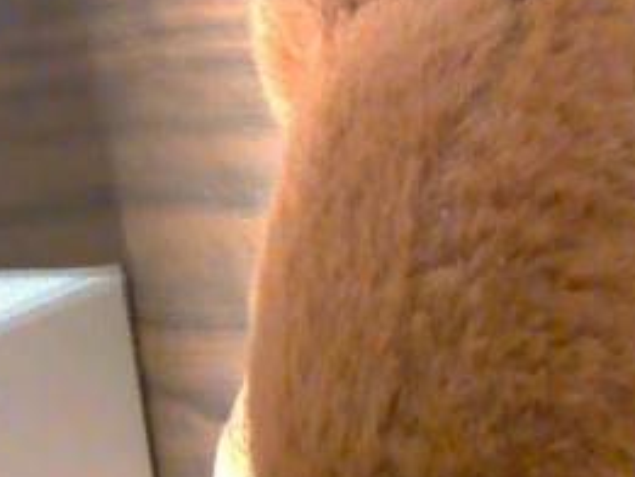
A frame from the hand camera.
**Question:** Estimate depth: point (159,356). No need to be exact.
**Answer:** The range from the camera to point (159,356) is 7 inches.

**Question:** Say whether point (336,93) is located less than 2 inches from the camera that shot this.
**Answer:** No.

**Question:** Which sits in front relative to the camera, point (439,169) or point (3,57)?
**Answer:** In this photo, of point (439,169) and point (3,57), the one closer to the camera is point (439,169).

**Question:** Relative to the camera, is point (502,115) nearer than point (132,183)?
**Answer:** Yes.

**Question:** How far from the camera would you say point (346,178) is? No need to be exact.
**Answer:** Along the camera's viewing axis, point (346,178) is 3 inches out.

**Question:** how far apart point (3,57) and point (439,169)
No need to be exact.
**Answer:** Measured in 3D, the distance from point (3,57) to point (439,169) is 5 inches.

